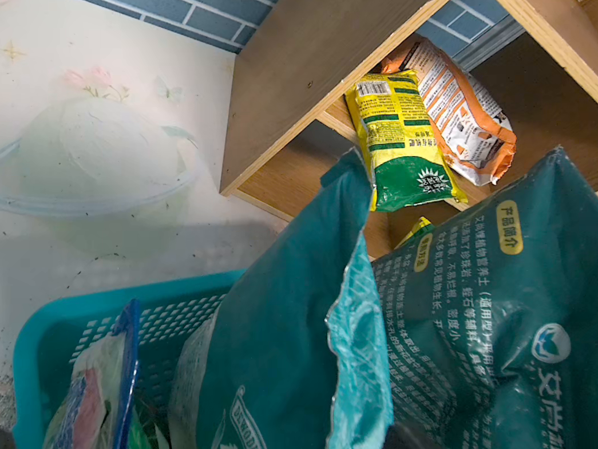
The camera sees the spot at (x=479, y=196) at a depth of 54.0 cm.
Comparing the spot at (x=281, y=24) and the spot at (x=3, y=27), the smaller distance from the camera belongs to the spot at (x=3, y=27).
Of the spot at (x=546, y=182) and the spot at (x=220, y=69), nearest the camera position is the spot at (x=546, y=182).
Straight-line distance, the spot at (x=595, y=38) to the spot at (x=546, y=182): 35.4 cm.
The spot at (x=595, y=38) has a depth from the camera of 48.5 cm.
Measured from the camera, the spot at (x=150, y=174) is 43.0 cm away.
